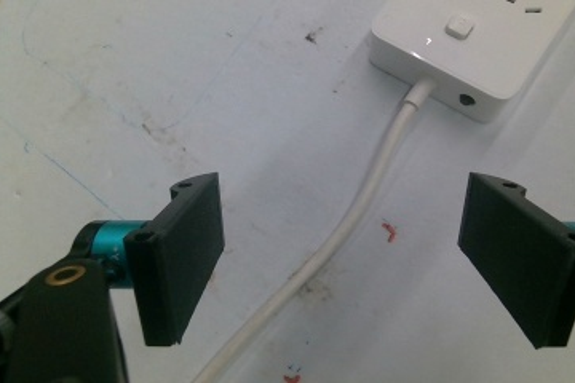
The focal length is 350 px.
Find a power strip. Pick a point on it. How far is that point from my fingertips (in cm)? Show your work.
Where the fingertips would meet: pixel (341, 214), depth ≈ 11.4 cm
Power strip: pixel (471, 43), depth ≈ 18.1 cm
Forward = object depth - fingertip depth = 18.1 - 11.4 = 6.7 cm
Right of the fingertips ≈ 7.4 cm
Down from the fingertips ≈ -8.5 cm
Total distance = √(forward² + right² + down²) = √(6.7² + 7.4² + (-8.5)²) = 13.1 cm
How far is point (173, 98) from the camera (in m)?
0.237
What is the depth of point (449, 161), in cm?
19.9
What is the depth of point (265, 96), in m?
0.226
